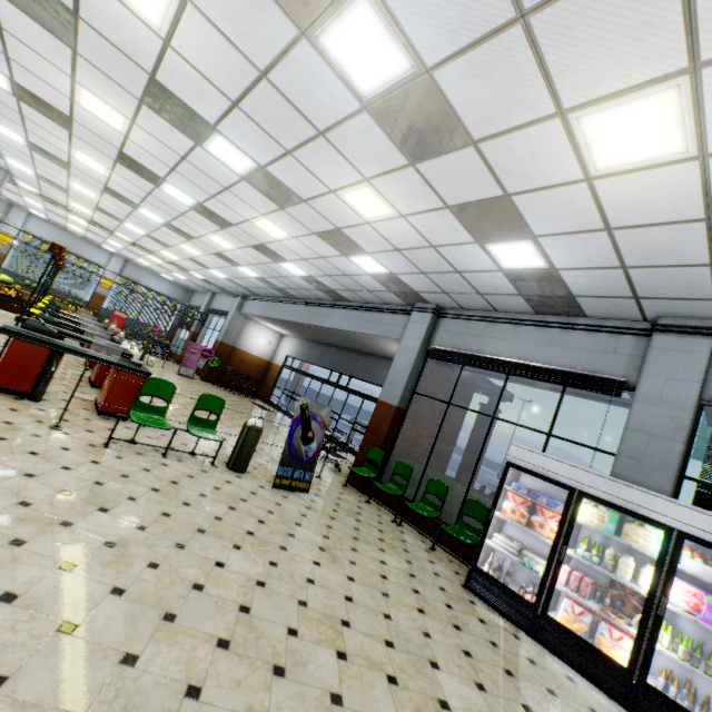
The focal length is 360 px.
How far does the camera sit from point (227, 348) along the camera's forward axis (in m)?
18.8

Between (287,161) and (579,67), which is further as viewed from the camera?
(287,161)

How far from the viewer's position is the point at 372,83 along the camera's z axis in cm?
363

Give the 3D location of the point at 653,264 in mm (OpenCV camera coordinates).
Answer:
(3811, -1175, 4559)

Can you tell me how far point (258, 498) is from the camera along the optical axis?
18.2 feet

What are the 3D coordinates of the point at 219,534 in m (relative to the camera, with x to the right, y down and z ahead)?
(-1.54, 2.02, 4.04)

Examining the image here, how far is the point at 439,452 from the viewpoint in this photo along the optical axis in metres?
10.6

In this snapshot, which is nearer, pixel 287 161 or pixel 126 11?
pixel 126 11

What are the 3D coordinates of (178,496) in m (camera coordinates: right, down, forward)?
(-2.27, 1.80, 4.55)

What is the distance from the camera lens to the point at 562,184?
12.8 feet

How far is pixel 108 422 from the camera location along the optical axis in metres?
6.28

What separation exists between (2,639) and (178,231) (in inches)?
484

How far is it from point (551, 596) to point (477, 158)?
549cm

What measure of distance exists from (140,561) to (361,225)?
582 cm

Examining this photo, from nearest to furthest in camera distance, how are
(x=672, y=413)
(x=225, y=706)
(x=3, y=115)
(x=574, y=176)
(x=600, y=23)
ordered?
(x=225, y=706), (x=600, y=23), (x=574, y=176), (x=672, y=413), (x=3, y=115)

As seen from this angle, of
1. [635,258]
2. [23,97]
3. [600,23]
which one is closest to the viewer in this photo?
[600,23]

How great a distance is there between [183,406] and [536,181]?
9.83 metres

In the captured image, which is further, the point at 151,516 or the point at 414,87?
the point at 151,516

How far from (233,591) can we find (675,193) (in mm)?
5614

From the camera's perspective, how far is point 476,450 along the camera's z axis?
12.2 metres

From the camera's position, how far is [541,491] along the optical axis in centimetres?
570

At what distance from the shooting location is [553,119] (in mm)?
3250

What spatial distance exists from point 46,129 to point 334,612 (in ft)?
36.7
